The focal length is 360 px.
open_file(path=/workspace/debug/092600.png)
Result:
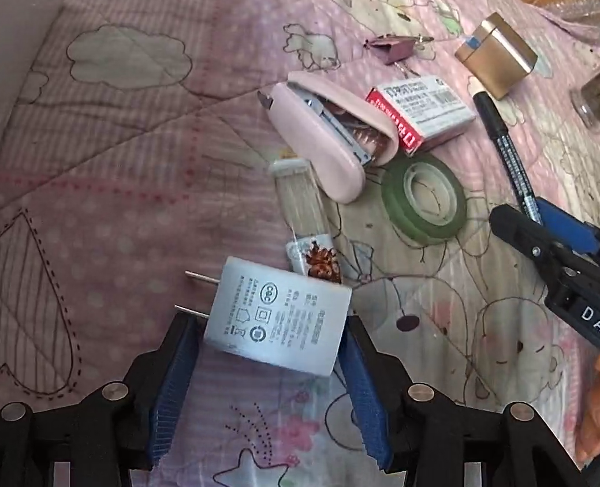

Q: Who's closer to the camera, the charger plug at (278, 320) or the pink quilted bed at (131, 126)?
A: charger plug
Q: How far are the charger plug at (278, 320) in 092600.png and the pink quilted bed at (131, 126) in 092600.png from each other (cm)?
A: 9.9
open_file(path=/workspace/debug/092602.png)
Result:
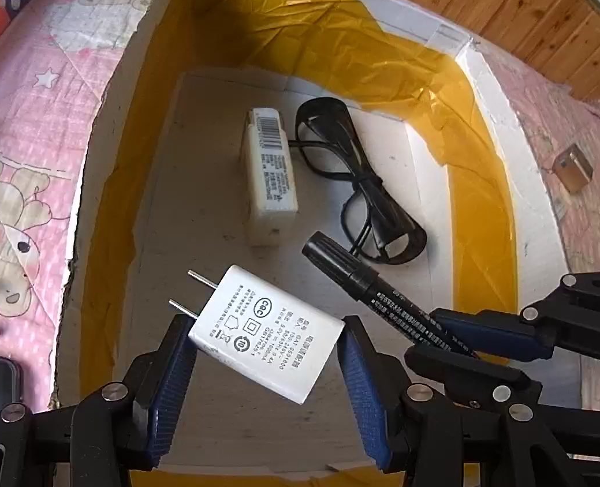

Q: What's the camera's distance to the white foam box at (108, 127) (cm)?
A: 12.6
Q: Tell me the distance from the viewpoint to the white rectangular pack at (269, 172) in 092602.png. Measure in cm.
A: 19.7
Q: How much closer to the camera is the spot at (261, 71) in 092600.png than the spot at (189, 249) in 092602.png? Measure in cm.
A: 5.8
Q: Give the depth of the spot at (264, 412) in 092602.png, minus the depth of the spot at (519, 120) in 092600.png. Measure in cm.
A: -4.4
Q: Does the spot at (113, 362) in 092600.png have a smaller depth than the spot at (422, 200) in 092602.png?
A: Yes.
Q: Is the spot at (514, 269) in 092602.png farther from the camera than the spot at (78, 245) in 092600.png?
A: Yes.
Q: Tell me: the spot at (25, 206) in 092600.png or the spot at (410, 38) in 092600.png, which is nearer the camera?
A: spot at (25, 206) in 092600.png
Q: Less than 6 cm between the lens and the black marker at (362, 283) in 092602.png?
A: No.
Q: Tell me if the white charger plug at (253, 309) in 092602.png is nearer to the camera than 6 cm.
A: No.
